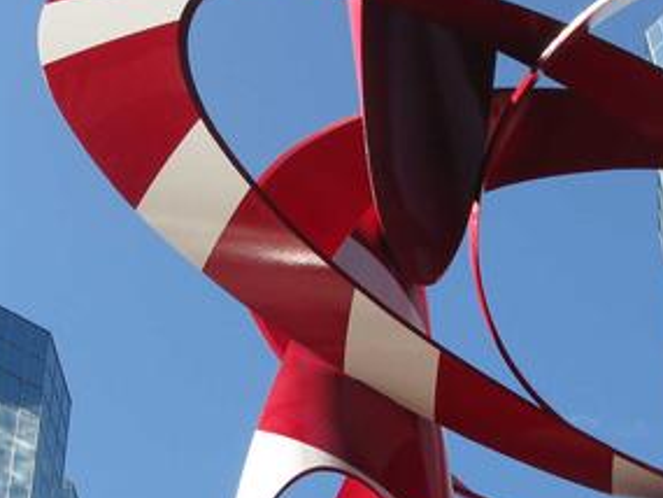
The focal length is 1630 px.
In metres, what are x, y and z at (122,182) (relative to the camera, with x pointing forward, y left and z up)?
(9.47, 1.22, 0.39)

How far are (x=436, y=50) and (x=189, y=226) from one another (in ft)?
8.03

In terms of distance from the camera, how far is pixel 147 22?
9.50 meters

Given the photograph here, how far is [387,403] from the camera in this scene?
1015 centimetres

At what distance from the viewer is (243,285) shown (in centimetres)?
950

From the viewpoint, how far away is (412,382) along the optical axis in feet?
30.4

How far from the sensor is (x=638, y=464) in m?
9.06

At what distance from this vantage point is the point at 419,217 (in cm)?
1095

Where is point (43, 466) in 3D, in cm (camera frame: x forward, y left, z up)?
(5993, 1058, -797)

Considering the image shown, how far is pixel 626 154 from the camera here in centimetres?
1161

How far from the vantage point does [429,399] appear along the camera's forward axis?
9296 mm

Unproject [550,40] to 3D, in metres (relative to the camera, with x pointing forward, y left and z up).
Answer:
(10.89, -1.47, 1.40)

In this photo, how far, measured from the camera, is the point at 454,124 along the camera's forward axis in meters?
11.0

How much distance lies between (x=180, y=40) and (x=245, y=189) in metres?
0.97
